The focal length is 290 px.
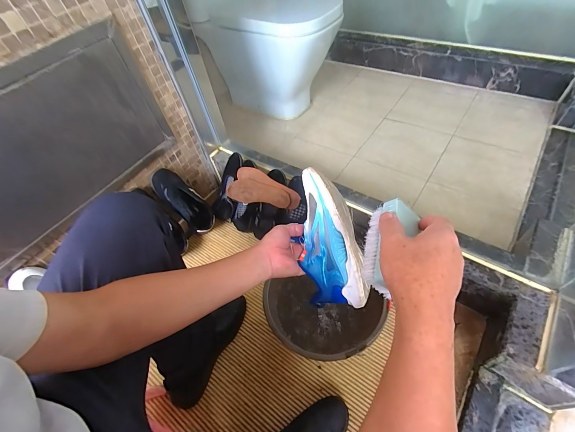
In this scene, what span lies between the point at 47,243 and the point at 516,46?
6.452 feet

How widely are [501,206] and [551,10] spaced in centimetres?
93.6

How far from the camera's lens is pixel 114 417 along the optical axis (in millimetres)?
349

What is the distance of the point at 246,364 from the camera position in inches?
29.43

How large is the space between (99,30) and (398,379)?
90.8cm

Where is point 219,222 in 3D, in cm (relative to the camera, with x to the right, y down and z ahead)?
(-24.8, 2.5, 104.1)

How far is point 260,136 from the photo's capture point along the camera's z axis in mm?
1340

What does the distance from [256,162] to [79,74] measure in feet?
1.73

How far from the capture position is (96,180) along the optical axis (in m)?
0.78

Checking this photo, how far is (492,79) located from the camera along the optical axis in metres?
1.34

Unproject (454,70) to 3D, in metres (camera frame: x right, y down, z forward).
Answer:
(0.823, -0.717, 1.412)

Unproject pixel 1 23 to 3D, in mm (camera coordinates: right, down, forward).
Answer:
(-564, -380, 566)

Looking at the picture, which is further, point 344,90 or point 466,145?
point 344,90

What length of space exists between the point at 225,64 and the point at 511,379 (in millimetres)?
1577

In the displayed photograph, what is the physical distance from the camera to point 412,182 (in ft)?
3.47

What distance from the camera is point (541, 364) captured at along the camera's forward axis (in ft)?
1.79

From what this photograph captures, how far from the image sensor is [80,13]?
66.3 centimetres

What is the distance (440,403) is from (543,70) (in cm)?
163.0

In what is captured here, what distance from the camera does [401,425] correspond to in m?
0.20

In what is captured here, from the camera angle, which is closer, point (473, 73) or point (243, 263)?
point (243, 263)

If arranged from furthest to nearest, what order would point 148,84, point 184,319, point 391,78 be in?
point 391,78
point 148,84
point 184,319

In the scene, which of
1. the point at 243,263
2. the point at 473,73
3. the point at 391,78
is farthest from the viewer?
the point at 391,78

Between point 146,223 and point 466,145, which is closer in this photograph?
point 146,223
